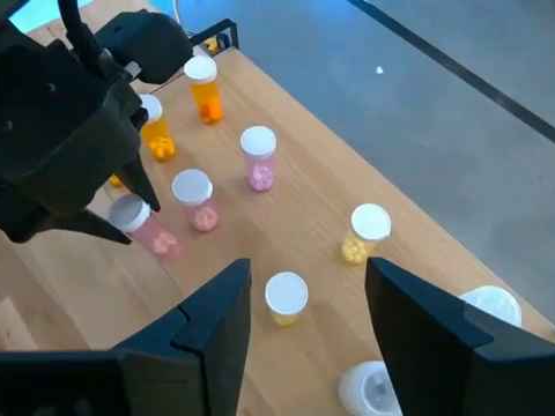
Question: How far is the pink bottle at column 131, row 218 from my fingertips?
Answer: 17.6 centimeters

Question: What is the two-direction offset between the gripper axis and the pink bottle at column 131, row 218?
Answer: left by 10.9 centimeters and down by 3.8 centimeters

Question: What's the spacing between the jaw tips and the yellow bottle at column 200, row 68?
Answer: 25.5 centimeters

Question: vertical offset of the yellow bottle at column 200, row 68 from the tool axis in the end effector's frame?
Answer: up by 5.5 centimeters

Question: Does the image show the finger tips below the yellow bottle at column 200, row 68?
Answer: yes

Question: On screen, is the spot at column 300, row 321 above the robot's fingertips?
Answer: no

